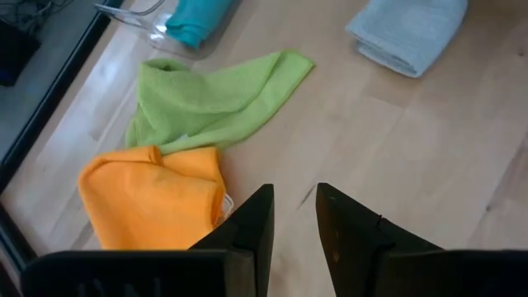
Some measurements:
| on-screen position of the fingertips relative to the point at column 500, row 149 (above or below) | below |
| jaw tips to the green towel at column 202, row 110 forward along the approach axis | 22.5 centimeters |
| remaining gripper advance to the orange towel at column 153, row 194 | 15.9 centimeters |
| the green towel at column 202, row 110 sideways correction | left by 8.8 centimeters |
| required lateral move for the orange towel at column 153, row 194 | left |
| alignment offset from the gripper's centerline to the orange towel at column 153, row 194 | left by 13.4 centimeters and down by 8.7 centimeters |
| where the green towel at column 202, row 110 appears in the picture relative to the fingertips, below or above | above |
